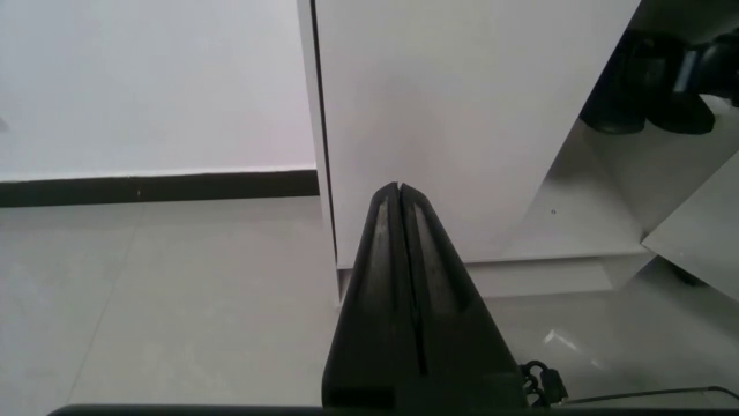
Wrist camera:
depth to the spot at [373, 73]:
27.3 cm
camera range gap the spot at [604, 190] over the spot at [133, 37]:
7.2 cm
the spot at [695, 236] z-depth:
44.0 cm
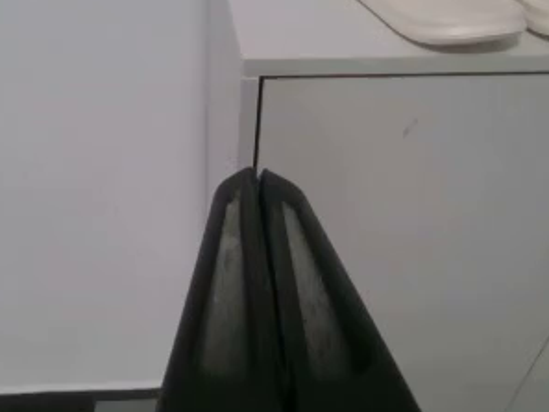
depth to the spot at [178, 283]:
68.1 cm
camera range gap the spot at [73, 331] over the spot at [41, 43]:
22.4 cm
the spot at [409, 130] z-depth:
31.1 cm
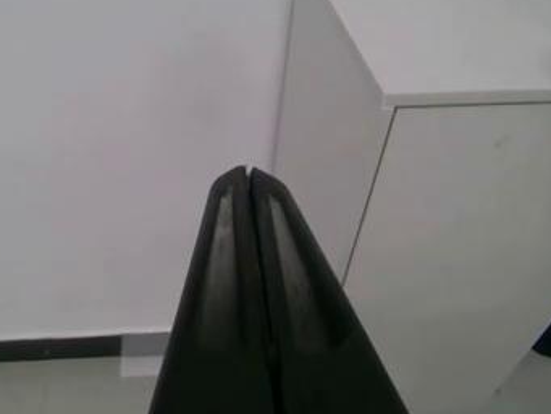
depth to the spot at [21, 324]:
77.0 cm
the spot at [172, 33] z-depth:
51.2 cm
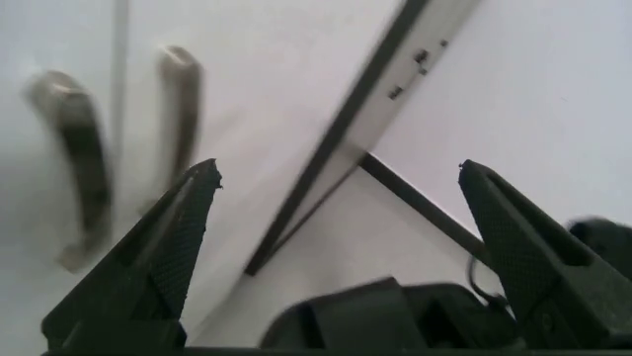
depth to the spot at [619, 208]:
85.3 cm
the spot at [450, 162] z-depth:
103.1 cm
